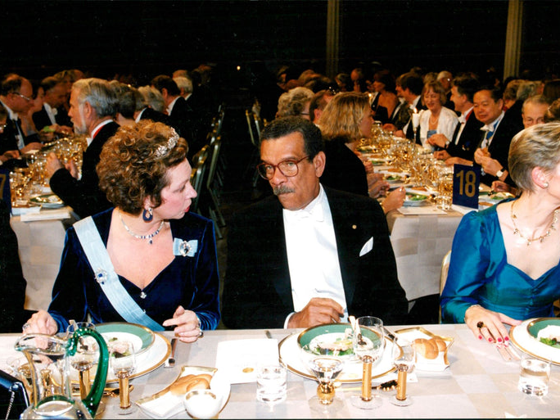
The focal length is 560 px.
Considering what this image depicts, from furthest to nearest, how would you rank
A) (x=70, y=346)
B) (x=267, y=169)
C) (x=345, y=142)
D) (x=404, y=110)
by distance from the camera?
(x=404, y=110) > (x=345, y=142) > (x=267, y=169) > (x=70, y=346)

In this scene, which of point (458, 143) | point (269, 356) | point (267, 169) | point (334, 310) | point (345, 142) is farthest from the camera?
point (458, 143)

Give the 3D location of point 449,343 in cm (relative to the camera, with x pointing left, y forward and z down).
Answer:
(-49, 159, 38)

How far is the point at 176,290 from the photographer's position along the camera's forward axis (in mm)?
2138

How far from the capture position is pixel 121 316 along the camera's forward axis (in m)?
2.04

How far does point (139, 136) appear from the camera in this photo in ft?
6.56

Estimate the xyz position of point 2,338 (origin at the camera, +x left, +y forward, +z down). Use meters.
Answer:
(0.86, 1.74, 0.40)

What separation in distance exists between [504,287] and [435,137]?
146 inches

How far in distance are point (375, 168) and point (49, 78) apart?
17.7 feet

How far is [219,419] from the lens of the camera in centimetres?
132

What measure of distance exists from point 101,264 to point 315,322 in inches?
31.4

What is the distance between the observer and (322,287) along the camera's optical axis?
7.87 feet

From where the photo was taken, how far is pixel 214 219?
239 inches

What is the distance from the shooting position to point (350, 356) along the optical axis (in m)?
1.53

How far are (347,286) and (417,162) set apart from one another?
7.54 ft

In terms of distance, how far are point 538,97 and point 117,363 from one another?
12.7 feet

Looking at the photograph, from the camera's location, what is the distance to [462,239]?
2.10 m

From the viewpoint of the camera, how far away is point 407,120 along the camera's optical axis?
7.35 meters

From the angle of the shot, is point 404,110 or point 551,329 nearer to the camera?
point 551,329

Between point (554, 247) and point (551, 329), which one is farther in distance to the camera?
point (554, 247)

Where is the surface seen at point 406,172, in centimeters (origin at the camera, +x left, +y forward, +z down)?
(-106, 464, -31)

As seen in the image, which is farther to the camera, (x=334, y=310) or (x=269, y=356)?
(x=334, y=310)

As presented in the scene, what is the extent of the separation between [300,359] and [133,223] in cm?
91
